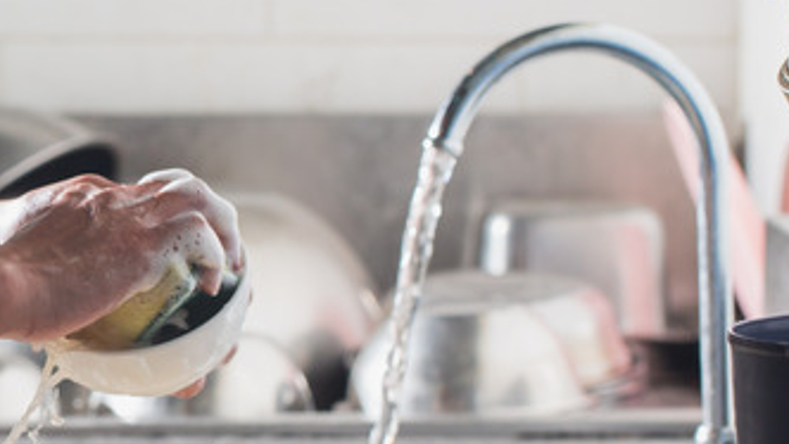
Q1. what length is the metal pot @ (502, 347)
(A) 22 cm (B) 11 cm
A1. (A) 22 cm

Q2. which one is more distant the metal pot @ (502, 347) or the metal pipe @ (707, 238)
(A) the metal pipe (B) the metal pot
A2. (B) the metal pot

